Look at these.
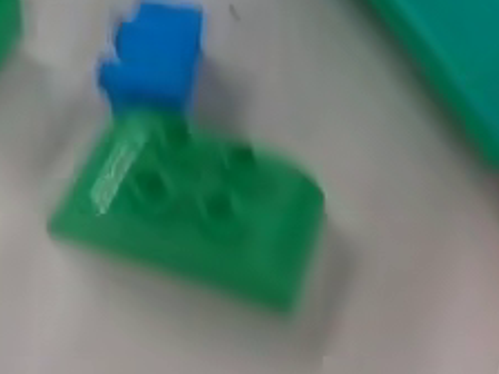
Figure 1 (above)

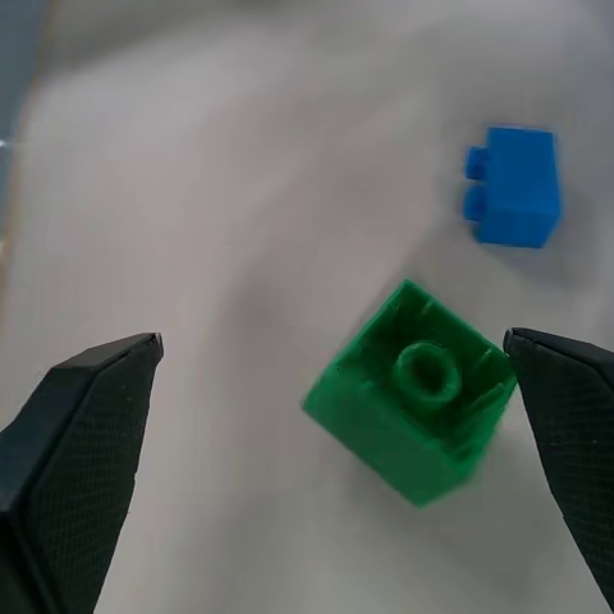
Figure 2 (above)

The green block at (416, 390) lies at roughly 0.11 m from the camera.
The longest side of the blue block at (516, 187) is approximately 0.03 m.
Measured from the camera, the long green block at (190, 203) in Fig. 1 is 0.20 m away.
